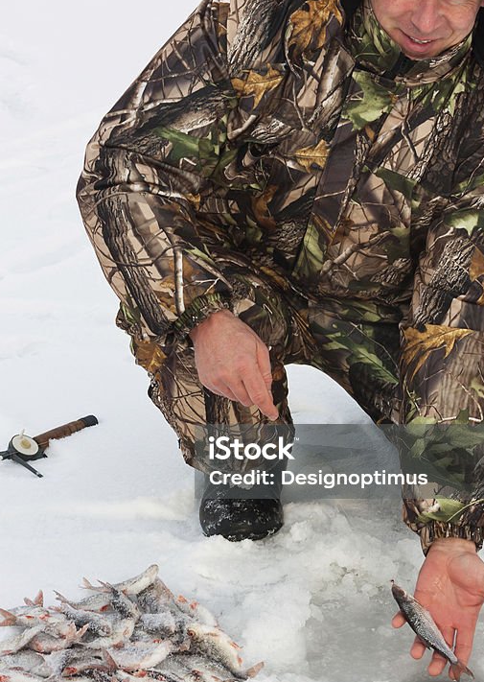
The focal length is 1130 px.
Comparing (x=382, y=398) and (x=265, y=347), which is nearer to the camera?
(x=265, y=347)

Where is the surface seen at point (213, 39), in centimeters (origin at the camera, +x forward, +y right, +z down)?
(242, -6, -65)

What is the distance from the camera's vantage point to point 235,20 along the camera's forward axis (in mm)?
2407

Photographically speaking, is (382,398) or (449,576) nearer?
(449,576)

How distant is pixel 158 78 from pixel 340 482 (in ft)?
3.70

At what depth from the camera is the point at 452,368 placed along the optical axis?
238 centimetres

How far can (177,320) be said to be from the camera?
2346 millimetres

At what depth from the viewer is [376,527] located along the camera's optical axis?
8.90 ft

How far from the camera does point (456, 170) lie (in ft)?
8.21

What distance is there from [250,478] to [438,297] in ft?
2.10

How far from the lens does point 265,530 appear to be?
8.67 ft

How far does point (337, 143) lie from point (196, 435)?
77 cm

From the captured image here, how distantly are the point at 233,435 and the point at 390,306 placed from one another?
494 millimetres

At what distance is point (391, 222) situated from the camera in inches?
99.6

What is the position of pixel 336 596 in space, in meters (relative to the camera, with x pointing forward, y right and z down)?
(2.47, 0.21, 0.55)

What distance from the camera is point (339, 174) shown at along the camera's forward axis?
2484 mm

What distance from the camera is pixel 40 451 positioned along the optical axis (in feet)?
9.98

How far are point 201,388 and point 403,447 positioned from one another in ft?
1.61

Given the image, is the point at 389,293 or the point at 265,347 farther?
the point at 389,293

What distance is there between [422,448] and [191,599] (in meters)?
0.59

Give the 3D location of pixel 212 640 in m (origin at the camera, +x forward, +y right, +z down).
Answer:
(2.23, -0.06, 0.58)
